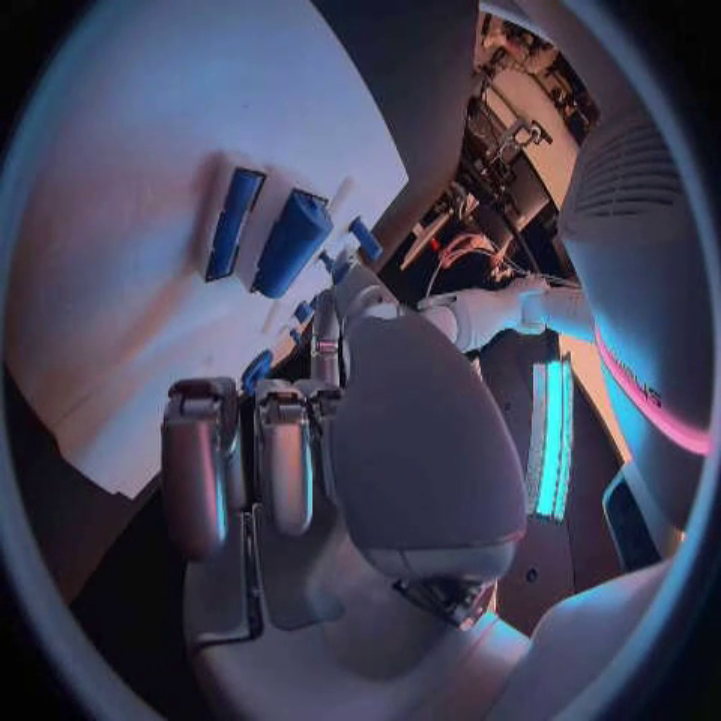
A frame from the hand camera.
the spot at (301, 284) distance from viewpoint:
23.2 cm
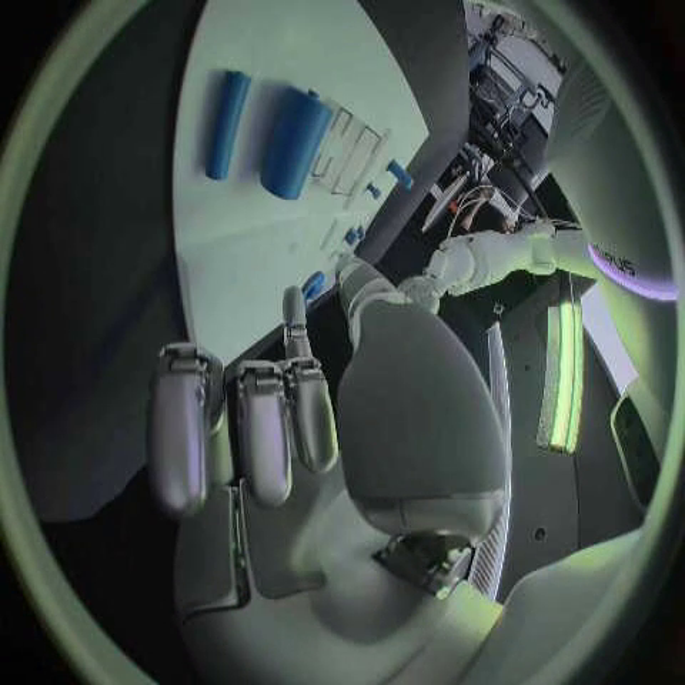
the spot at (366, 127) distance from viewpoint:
13.3 cm
